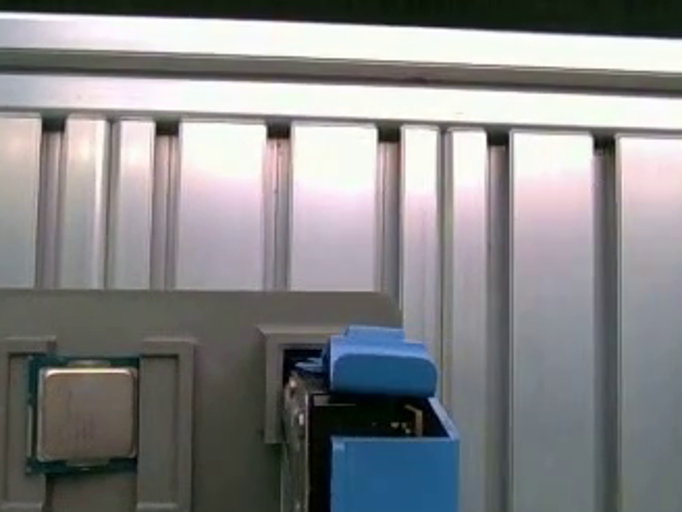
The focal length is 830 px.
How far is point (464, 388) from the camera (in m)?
0.294
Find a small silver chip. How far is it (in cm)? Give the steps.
Position in the image: (86, 402)
Edge pixels: (85, 365), (85, 465)
Span in the image = 465 - 365 = 100 px
True span ≈ 3.2 cm
Distance from the camera = focal length × true span / span in the image = 830 × 3.2 / 100 = 26.6 cm
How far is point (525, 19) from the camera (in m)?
1.145
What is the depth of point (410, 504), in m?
0.119
